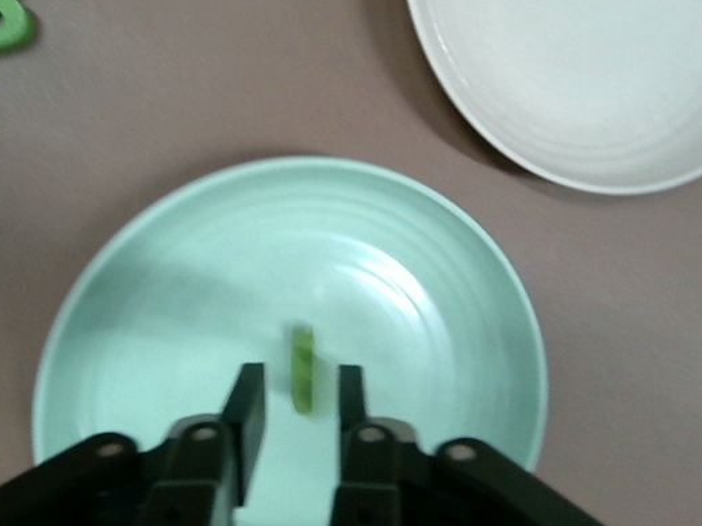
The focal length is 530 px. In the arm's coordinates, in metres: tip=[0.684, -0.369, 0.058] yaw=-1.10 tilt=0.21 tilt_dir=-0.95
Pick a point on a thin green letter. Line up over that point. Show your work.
Thin green letter: pixel (300, 367)
Where the gripper would land: (282, 353)
Error right in the image: about 0.006 m
Error up in the image: about -0.003 m
Image right, in the arm's axes = (cos(yaw), sin(yaw)) = (cos(-1.10), sin(-1.10)) = (0.454, -0.891)
Image up, in the arm's axes = (-sin(yaw), cos(yaw)) = (0.891, 0.454)
Move = error right * image right + error up * image up = 0.006 * (0.454, -0.891) + (-0.003) * (0.891, 0.454) = (0.000, -0.007) m
New position = tip + move = (0.684, -0.369) + (0.000, -0.007) = (0.684, -0.376) m
Length of the move = sqrt(0.000^2 + (-0.007)^2) = 0.007 m
Lined up before the move (within 0.02 m)? 0.007 < 0.02, so yes
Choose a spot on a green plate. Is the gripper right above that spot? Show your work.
Green plate: pixel (167, 275)
Where the gripper would land: (282, 353)
Error right in the image: about -0.045 m
Error up in the image: about 0.037 m
Image right, in the arm's axes = (cos(yaw), sin(yaw)) = (cos(-1.10), sin(-1.10)) = (0.454, -0.891)
Image up, in the arm's axes = (-sin(yaw), cos(yaw)) = (0.891, 0.454)
Move = error right * image right + error up * image up = -0.045 * (0.454, -0.891) + 0.037 * (0.891, 0.454) = (0.013, 0.057) m
New position = tip + move = (0.684, -0.369) + (0.013, 0.057) = (0.697, -0.312) m
Length of the move = sqrt(0.013^2 + 0.057^2) = 0.058 m
Lined up (within 0.02 m)? 0.058 >= 0.02, so no
